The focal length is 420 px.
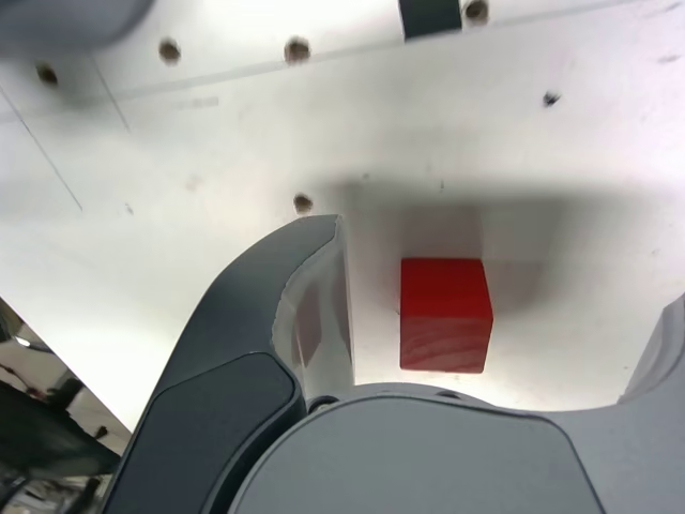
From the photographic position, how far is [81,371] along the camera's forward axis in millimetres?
321

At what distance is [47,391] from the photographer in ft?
4.146

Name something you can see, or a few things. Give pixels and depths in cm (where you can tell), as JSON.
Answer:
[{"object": "straight black strip", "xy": [430, 16]}, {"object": "red cube", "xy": [446, 313], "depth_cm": 18.0}]

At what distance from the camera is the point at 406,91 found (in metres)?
0.160

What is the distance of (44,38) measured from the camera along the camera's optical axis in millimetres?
165

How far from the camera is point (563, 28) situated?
5.52 inches

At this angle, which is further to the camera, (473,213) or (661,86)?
(473,213)

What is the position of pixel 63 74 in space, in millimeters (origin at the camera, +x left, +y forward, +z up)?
(115, 173, 77)

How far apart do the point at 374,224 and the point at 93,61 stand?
0.137 metres

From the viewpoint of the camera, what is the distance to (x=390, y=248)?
0.686 ft

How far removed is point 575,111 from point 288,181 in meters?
0.120

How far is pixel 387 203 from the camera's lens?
19.3cm

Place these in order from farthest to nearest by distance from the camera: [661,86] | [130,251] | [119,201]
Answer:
[130,251] → [119,201] → [661,86]

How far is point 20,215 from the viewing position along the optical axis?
0.227 metres

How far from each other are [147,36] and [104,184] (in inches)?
3.16

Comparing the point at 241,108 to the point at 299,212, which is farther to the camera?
the point at 299,212

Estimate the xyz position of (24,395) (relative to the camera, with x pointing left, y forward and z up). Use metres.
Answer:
(0.847, 1.112, -0.371)

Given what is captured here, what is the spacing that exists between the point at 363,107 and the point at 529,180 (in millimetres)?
77
